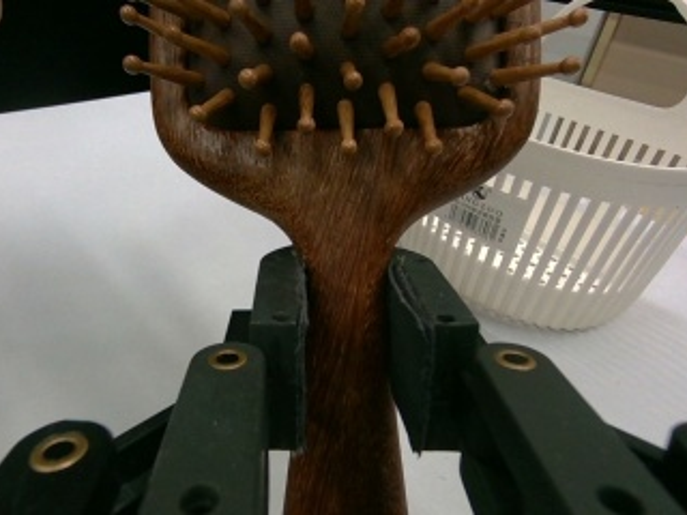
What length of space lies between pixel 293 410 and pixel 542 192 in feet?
0.596

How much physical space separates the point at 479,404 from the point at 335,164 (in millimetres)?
45

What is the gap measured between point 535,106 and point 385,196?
0.104 feet

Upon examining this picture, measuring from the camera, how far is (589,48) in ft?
4.189

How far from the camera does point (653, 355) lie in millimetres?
260

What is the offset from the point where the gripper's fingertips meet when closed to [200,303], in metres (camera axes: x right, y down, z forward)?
(-0.076, 0.018, 0.132)

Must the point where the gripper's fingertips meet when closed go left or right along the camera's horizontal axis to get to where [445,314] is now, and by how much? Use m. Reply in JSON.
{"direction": "right", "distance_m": 0.017}

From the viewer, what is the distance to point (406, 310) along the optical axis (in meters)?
0.078

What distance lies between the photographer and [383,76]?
81 millimetres

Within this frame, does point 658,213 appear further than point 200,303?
No

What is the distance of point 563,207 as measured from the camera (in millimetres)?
217

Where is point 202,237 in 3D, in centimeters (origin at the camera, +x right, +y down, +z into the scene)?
(-9.1, -1.3, 29.4)

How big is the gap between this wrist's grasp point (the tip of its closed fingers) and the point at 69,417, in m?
0.143

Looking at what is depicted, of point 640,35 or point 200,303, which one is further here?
point 640,35

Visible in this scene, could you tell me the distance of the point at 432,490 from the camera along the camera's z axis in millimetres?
181

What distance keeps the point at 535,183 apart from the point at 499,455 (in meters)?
0.173

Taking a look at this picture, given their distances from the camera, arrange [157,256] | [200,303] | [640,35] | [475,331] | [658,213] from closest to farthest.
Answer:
[475,331], [658,213], [200,303], [157,256], [640,35]

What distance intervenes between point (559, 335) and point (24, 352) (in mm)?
270

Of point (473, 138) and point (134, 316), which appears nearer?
point (473, 138)

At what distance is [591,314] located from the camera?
0.257 meters

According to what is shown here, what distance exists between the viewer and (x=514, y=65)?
0.084 m

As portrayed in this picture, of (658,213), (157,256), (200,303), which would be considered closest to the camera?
(658,213)

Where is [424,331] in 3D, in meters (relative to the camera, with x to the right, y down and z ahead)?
(0.012, 0.011, 0.073)

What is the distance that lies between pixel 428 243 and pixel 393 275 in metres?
0.192

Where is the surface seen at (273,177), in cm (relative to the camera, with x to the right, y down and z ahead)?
(-1.3, -1.4, 8.3)

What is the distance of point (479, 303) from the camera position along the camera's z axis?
26.5cm

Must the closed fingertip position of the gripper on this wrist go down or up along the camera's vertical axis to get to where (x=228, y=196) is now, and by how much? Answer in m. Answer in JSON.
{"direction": "up", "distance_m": 0.018}
